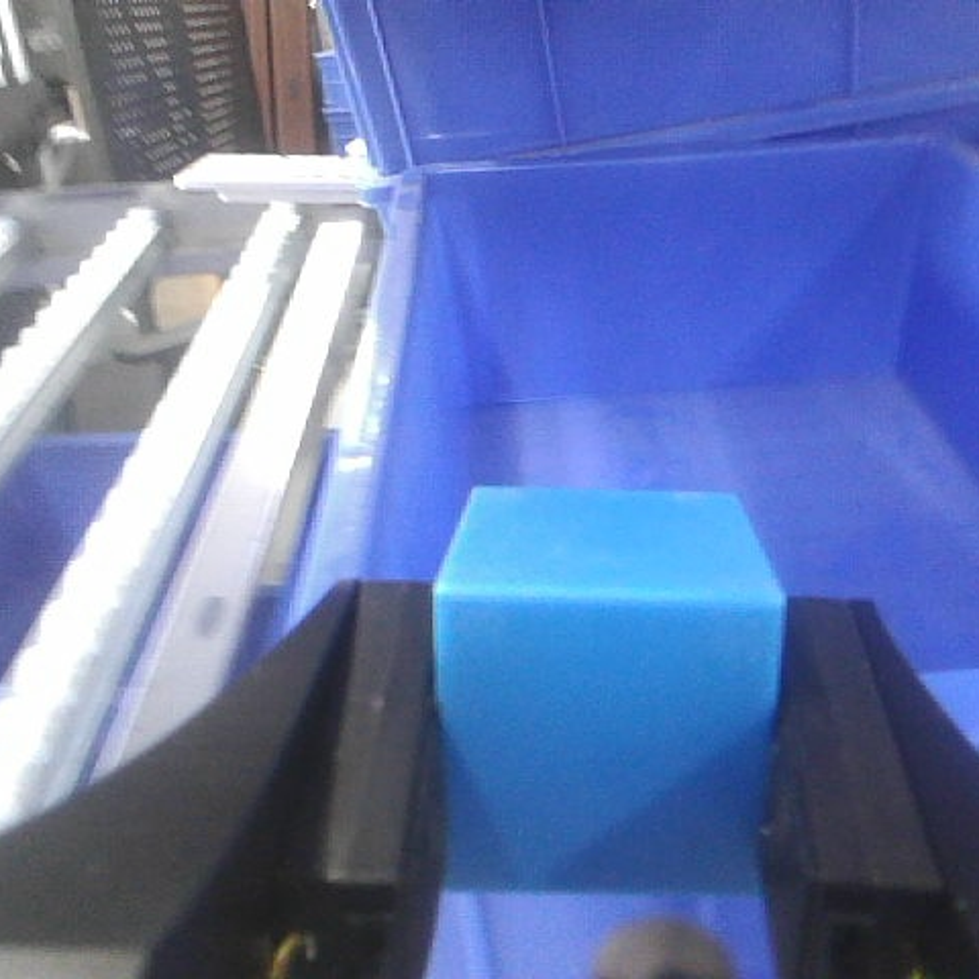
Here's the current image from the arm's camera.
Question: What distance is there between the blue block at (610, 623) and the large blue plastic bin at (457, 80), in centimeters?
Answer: Roughly 57.9 centimeters

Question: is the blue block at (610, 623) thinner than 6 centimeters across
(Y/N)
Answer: Y

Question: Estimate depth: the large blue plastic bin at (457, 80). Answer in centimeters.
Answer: Roughly 61.9 centimeters

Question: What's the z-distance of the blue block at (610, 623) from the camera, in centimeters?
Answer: Roughly 9.8 centimeters

